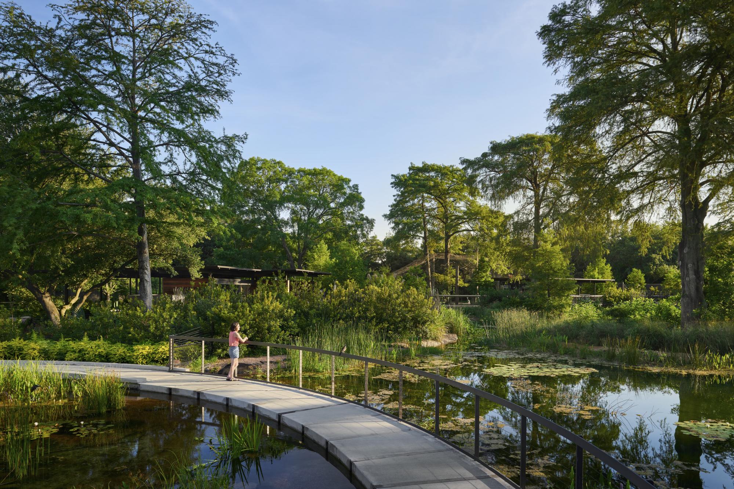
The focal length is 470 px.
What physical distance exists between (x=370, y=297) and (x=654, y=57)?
14.4 m

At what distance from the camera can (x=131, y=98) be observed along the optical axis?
18484mm

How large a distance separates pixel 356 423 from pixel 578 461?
11.4 ft

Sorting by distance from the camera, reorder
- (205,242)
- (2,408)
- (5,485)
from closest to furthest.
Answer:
1. (5,485)
2. (2,408)
3. (205,242)

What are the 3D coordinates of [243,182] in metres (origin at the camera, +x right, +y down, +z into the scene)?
(-12.67, -6.31, 48.25)

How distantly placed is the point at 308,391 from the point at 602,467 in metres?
4.92

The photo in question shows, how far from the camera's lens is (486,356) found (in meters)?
14.6

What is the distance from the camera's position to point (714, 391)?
32.7 feet

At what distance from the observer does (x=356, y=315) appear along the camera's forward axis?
53.5 feet

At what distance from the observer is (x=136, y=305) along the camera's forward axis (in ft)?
51.8

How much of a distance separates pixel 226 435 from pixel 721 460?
6.72m

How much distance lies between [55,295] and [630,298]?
102 feet

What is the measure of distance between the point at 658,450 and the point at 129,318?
1331cm

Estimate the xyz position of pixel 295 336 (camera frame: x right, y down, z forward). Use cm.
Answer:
(-228, 296, 1508)

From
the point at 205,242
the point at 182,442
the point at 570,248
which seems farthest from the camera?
the point at 205,242

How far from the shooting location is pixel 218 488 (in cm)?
468

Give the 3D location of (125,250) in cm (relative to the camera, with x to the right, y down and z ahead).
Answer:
(-1063, 24, 2075)

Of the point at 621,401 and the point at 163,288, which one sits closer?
the point at 621,401

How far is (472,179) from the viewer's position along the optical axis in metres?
35.3

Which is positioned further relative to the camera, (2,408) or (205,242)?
(205,242)

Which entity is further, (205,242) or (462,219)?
(205,242)

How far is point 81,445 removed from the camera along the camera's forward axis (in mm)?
6418

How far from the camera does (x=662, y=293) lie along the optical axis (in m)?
32.4
